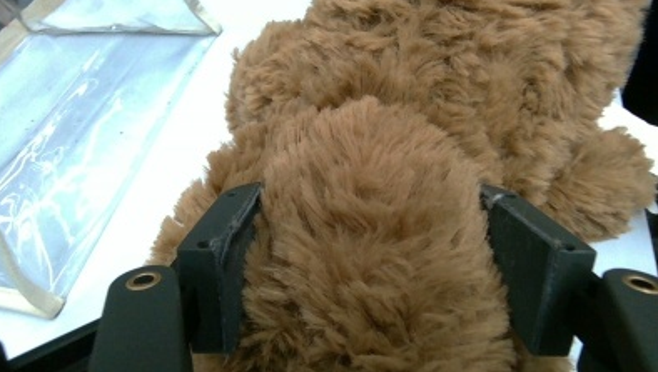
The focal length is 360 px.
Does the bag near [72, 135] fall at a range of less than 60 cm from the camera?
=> Yep.
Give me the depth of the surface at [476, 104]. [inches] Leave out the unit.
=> 4.5
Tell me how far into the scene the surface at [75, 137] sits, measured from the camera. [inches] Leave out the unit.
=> 10.6
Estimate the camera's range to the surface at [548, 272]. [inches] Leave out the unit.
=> 2.7
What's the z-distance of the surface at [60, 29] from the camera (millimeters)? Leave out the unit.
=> 338
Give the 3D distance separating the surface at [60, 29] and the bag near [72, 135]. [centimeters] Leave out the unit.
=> 14.2
